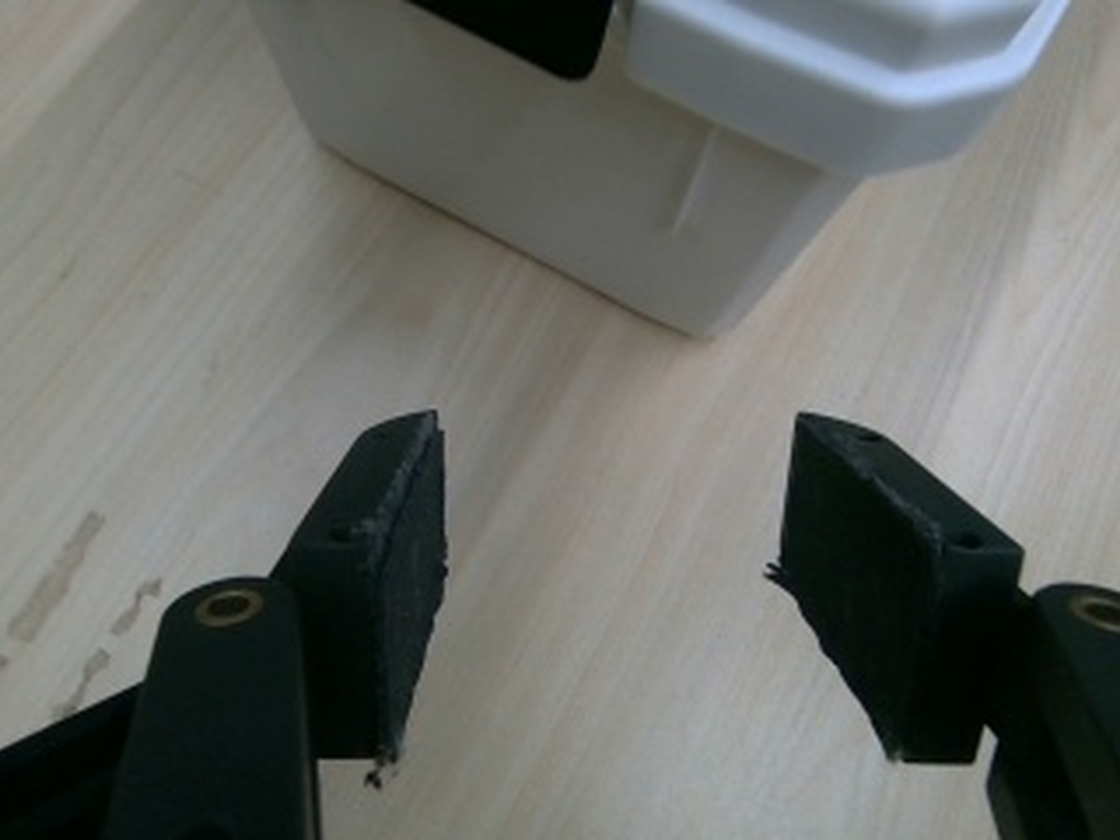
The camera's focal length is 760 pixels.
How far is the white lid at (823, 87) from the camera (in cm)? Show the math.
True size ≈ 5.3 cm
Endpoints: (645, 87), (1013, 87)
Apparent size = 1013 − 645 = 368 px
Depth = focal length × true size ÷ apparent size = 760 × 5.3 ÷ 368 = 10.9 cm
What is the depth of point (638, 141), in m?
0.157
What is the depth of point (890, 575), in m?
0.078
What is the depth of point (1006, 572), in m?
0.070
